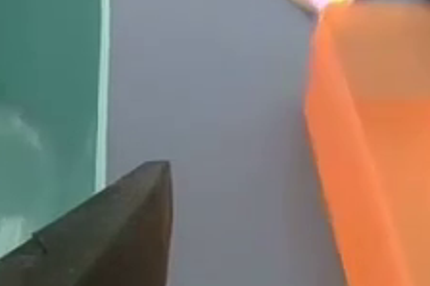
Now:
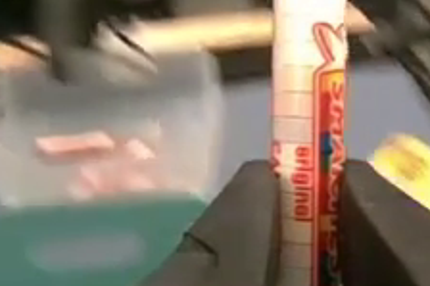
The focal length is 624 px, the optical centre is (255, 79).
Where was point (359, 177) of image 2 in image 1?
on the gripper
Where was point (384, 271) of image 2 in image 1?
on the gripper
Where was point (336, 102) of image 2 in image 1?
moved
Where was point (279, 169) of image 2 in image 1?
moved
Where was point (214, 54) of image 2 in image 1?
out of view
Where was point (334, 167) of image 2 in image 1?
moved
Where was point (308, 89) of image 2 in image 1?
moved
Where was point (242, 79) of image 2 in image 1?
out of view
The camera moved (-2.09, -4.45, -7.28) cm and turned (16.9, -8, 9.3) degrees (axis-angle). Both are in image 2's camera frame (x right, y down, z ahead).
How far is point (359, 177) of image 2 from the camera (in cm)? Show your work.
Match in image 1: it moves with the camera, so can't triangulate
Depth ≈ 9.8 cm
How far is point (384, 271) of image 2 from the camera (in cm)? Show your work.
Match in image 1: it moves with the camera, so can't triangulate
Depth ≈ 7.7 cm
